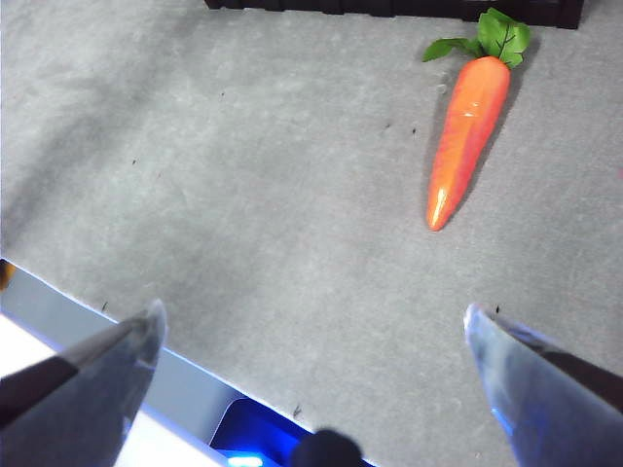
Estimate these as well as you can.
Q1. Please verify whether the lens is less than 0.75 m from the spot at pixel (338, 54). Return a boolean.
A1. true

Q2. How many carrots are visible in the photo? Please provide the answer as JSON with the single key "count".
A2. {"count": 1}

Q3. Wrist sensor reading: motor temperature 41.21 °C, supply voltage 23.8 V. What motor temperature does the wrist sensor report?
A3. The wrist sensor reports a motor temperature of 41.21 °C.

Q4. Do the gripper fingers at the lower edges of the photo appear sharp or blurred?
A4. The gripper fingers at the lower edges of the photo appear blurred.

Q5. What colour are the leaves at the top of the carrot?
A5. The leaves at the top of the carrot are green.

